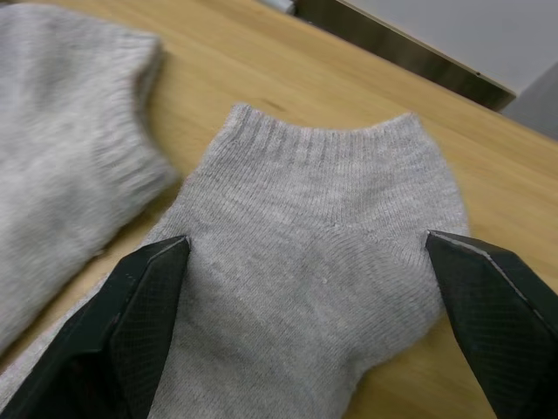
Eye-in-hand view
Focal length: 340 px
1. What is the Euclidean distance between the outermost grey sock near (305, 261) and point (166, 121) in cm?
About 7.2cm
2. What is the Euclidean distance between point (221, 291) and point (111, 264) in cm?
About 3.7cm
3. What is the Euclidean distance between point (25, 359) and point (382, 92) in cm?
About 14.7cm
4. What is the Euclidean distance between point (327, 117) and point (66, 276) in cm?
About 10.2cm
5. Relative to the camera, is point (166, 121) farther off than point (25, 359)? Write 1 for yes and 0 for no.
1
